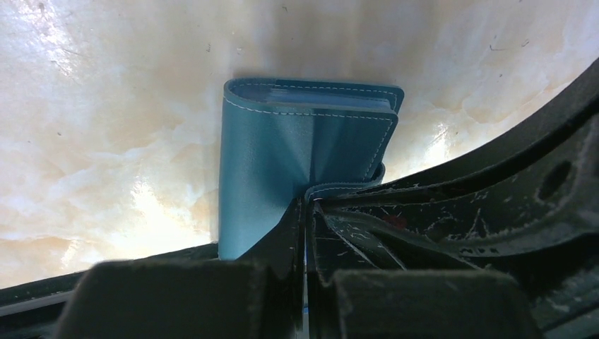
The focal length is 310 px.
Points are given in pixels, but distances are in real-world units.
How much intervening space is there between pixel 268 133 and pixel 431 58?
8.1 cm

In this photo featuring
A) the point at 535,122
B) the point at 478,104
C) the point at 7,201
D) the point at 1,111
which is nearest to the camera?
the point at 535,122

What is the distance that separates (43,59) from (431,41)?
0.144 meters

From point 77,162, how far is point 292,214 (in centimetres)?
9.2

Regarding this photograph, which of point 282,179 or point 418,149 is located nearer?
point 282,179

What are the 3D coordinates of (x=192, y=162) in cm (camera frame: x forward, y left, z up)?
(13.9, 5.1, 0.3)

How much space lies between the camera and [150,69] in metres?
0.110

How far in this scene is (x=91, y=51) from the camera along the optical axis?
101 millimetres

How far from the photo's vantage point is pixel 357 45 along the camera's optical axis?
122 millimetres

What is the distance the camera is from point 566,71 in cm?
15.7

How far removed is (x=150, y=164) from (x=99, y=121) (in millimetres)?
26

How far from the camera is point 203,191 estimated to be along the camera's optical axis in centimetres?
15.1

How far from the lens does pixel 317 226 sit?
10.6cm

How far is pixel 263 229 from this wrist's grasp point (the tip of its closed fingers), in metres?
0.023

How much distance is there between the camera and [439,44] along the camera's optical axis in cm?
13.0

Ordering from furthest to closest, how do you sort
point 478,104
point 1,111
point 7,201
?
point 478,104, point 7,201, point 1,111

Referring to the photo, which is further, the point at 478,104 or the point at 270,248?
the point at 478,104

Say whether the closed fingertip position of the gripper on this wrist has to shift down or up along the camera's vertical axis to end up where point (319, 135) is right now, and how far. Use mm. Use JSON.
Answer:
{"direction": "up", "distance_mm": 33}

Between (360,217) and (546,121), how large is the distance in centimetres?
6.5

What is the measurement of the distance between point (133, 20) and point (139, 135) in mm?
45

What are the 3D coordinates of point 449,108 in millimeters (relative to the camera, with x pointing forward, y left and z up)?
(155, -74, 31)

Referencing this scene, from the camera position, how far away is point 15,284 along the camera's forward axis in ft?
0.531

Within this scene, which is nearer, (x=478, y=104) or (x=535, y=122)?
(x=535, y=122)

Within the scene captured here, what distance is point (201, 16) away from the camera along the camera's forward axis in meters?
0.103

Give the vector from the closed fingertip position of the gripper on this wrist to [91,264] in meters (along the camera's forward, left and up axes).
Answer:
(0.016, 0.117, -0.033)

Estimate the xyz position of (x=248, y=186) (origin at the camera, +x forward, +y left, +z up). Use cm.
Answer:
(13.2, 2.4, -0.7)

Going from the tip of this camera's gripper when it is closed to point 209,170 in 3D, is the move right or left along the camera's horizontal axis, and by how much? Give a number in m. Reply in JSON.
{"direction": "left", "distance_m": 0.045}
